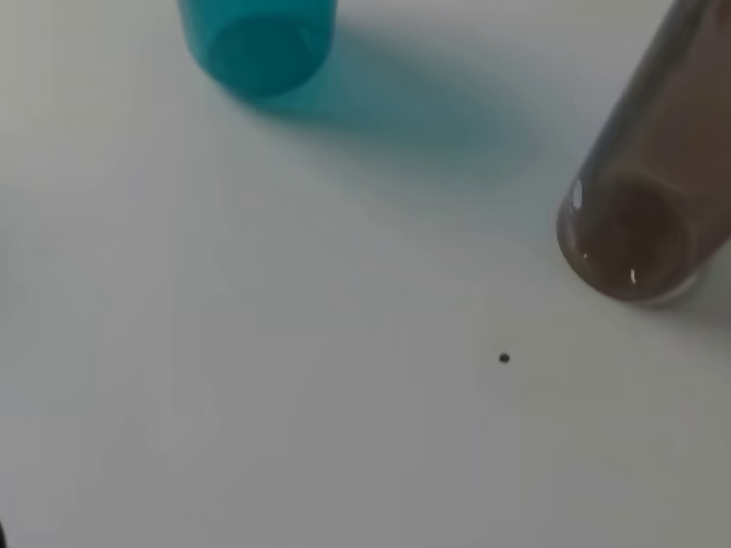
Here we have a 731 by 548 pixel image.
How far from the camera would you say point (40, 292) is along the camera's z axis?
400mm

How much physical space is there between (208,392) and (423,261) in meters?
0.11

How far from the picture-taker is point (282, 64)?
0.43 metres

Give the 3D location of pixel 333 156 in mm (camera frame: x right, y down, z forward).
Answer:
(-14, -52, 439)

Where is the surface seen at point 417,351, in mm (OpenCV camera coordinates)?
(21, 32, 406)

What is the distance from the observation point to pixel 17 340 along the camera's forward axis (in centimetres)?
39.1

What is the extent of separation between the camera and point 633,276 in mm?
407

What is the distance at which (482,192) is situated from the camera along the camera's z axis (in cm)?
44.1

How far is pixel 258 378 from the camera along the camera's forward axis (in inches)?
15.51

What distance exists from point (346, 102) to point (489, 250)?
0.09m

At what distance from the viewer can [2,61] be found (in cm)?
43.8

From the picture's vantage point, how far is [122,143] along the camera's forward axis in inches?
16.90

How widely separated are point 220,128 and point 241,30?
5.1 centimetres

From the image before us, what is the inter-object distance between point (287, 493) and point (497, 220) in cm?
14.9
